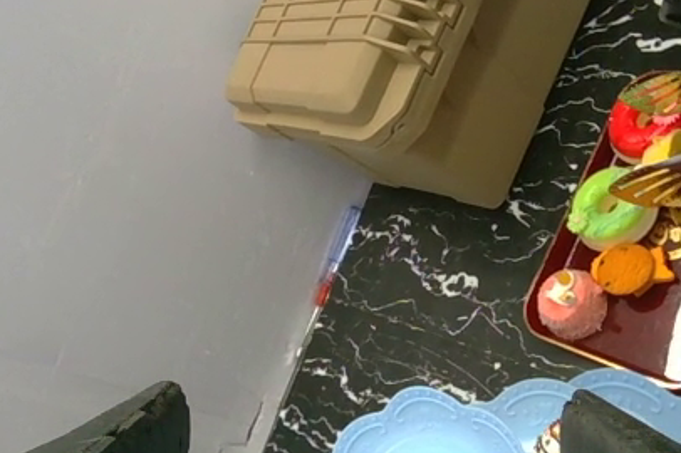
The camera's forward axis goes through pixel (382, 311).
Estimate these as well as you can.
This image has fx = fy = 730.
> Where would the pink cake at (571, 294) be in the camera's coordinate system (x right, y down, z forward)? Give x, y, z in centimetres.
[14.6, -1.3, 56.3]
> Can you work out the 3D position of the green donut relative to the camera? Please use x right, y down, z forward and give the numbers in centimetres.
[17.6, -6.7, 55.9]
